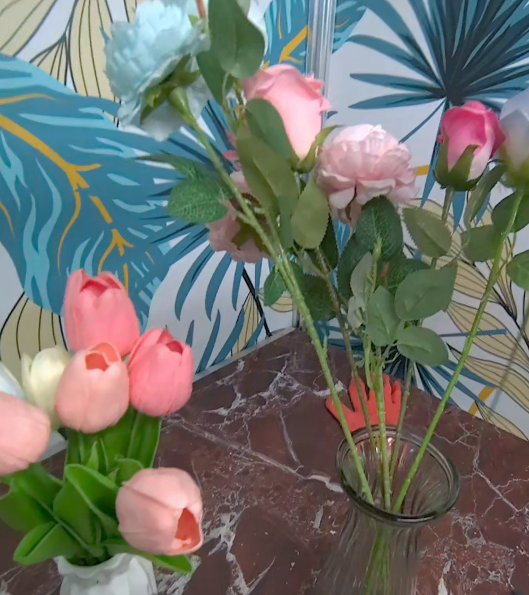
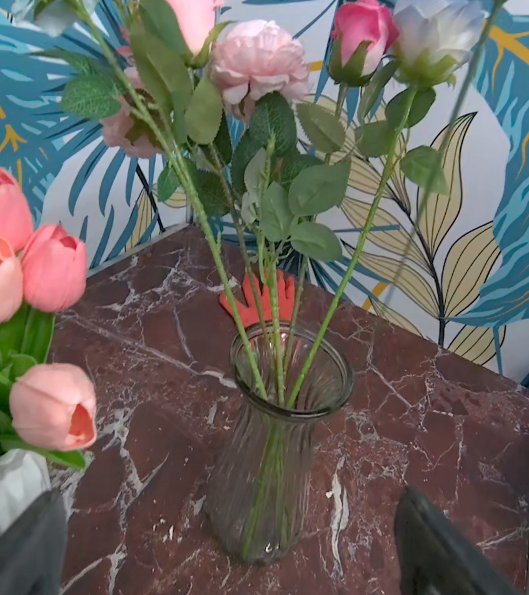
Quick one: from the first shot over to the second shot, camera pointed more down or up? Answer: Down.
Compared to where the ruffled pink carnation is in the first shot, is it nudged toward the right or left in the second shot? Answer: Left.
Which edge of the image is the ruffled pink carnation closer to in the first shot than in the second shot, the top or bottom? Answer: Bottom.
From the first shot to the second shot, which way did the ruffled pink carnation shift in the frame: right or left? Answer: Left.
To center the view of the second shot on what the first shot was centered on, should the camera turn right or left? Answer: Left.
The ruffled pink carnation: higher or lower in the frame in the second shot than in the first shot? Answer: Higher.
